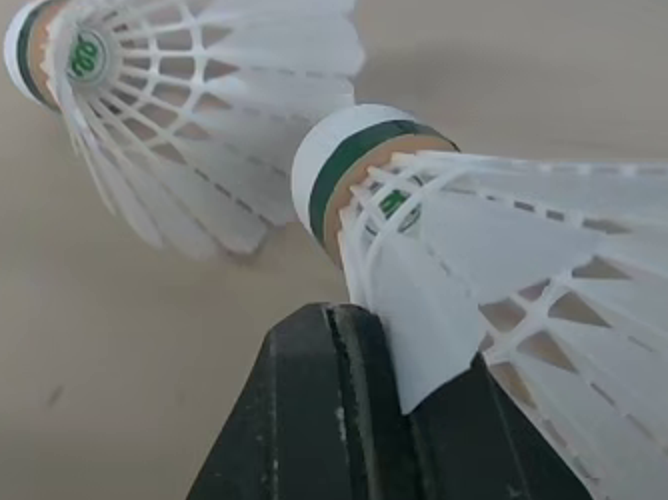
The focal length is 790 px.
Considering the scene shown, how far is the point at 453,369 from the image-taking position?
7.4 cm

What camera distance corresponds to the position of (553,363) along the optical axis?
0.103 metres

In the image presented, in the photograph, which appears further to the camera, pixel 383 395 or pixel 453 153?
pixel 453 153

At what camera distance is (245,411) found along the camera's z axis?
7.0 cm

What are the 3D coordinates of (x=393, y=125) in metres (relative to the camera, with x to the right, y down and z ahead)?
(0.009, -0.020, 0.127)

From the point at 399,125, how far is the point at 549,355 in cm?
4.5

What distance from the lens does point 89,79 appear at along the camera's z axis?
15.9 cm

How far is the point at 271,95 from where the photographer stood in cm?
16.3

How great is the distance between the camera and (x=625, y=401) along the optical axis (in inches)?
4.02

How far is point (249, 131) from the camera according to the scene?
0.537 feet

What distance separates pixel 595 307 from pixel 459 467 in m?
0.044

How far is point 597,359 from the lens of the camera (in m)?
0.102

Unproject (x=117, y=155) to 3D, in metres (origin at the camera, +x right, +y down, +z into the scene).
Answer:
(-0.043, -0.019, 0.154)

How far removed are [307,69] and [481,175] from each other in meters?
0.068

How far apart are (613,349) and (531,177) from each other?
0.024 meters

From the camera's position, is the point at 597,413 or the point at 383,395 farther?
the point at 597,413

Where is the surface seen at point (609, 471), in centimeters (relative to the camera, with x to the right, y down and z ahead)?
(3.6, 2.9, 10.3)

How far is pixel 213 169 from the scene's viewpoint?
0.530ft

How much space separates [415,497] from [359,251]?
0.048m
